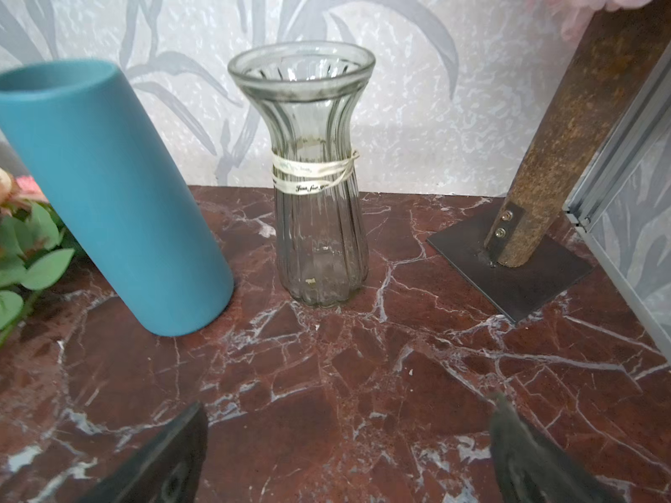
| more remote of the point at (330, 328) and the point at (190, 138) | the point at (190, 138) |
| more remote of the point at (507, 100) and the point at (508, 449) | the point at (507, 100) |
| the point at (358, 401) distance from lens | 25.1 centimetres |
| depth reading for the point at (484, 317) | 30.2 centimetres |
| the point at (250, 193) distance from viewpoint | 47.4 centimetres |
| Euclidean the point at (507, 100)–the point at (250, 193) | 40.2 centimetres |
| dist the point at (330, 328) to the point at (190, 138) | 38.1 centimetres |
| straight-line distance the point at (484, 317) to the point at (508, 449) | 24.8 centimetres |
